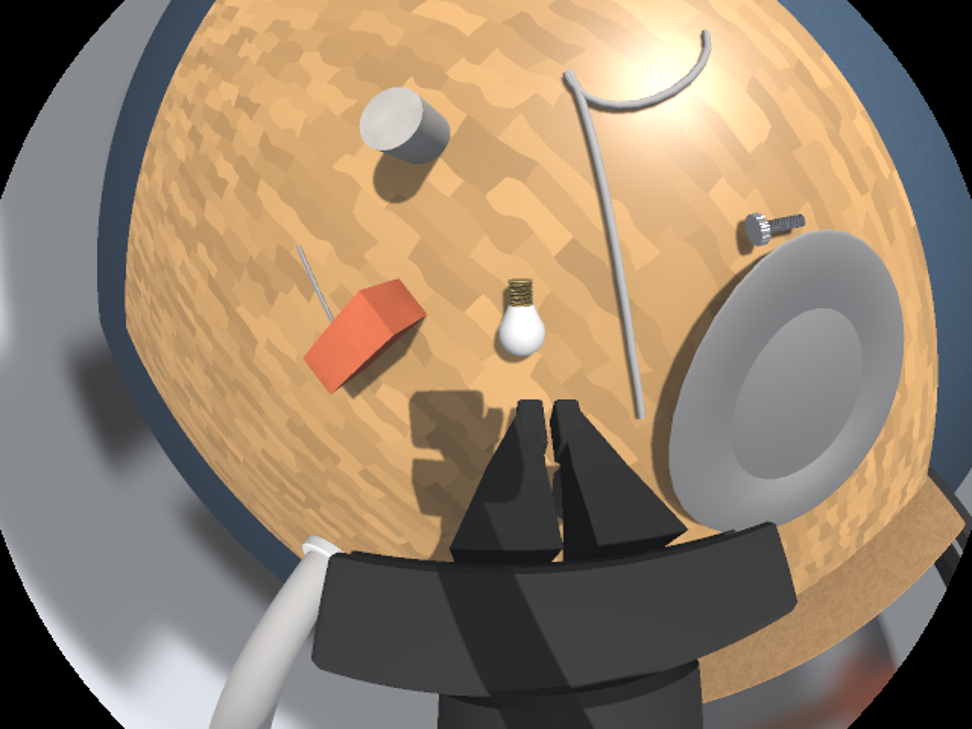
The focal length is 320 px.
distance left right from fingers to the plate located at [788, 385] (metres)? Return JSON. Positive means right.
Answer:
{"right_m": 0.190}
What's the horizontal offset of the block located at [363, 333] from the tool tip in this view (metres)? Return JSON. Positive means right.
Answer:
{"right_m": -0.092}
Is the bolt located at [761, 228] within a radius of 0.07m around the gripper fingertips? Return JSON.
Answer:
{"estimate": false}
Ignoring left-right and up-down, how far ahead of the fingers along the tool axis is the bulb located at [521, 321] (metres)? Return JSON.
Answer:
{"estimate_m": 0.059}
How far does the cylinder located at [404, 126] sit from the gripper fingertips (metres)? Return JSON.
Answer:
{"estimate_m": 0.150}
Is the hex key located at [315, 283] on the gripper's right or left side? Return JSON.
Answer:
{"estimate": "left"}
